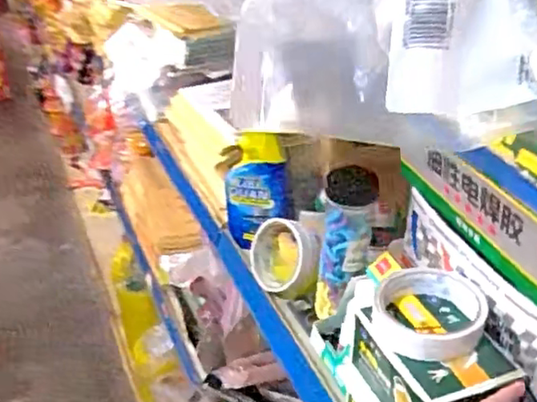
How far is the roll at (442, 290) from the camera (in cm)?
52.0
